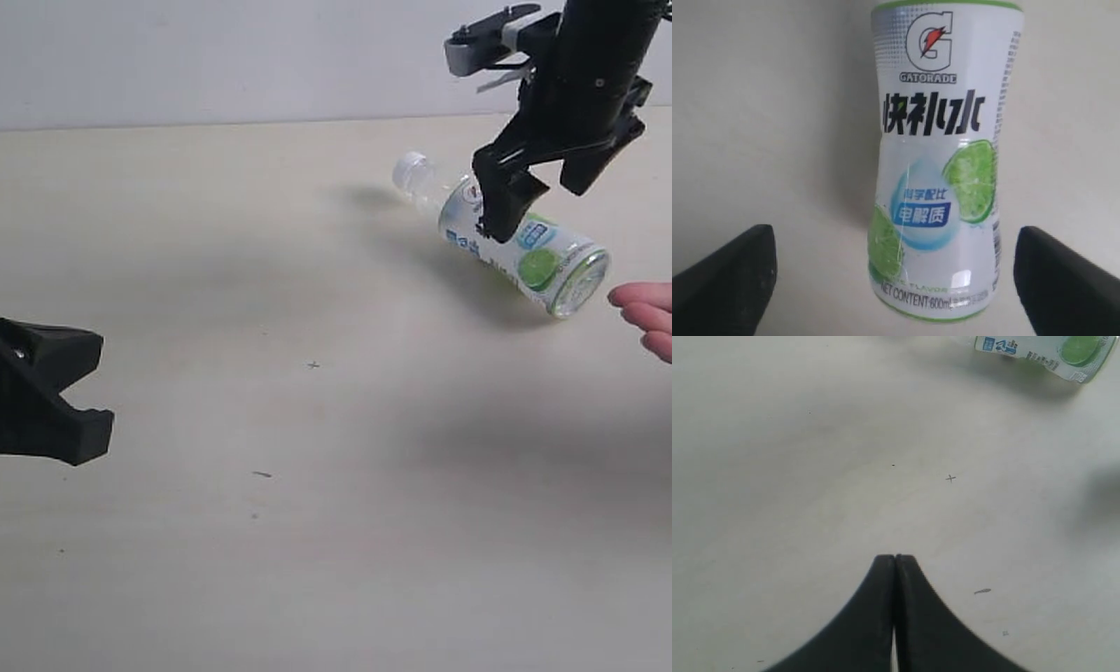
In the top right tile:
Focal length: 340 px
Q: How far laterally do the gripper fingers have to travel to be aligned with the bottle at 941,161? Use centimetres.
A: right 2.1 centimetres
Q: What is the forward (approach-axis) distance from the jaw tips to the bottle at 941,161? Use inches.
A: approximately 1.4 inches
